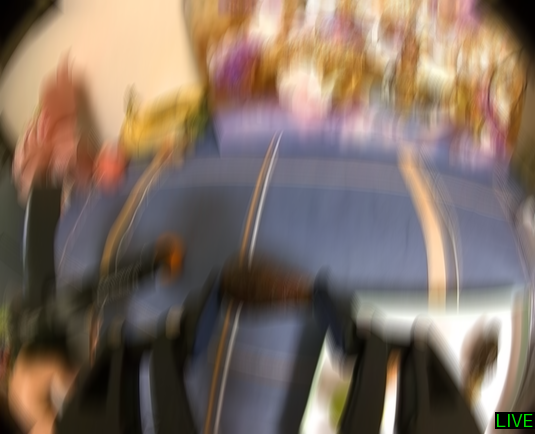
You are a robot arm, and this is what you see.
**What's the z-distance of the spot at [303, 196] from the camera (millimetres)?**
235

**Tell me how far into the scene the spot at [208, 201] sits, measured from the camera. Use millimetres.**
260

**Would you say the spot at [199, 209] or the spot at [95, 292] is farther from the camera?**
spot at [199, 209]

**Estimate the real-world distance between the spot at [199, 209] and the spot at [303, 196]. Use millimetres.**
133

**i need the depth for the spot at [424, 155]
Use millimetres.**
243

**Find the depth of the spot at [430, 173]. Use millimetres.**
220

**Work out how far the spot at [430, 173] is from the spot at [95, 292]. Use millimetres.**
384

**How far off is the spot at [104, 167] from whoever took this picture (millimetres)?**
315

